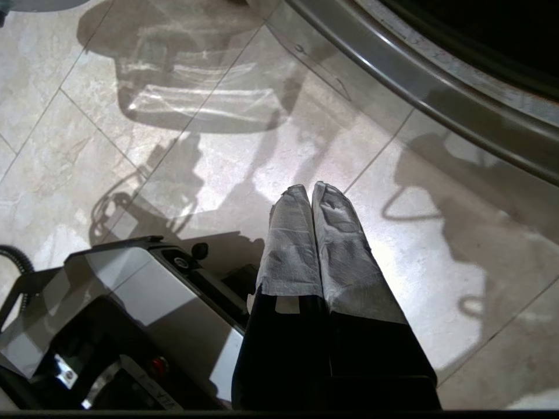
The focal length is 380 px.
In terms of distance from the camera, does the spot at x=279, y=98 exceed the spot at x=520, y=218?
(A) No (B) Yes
B
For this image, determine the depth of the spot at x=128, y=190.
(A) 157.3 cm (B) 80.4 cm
B
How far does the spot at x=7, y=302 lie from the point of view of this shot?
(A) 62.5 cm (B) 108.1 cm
A
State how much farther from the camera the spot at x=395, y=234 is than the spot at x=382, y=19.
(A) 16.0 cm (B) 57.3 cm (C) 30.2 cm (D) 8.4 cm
C
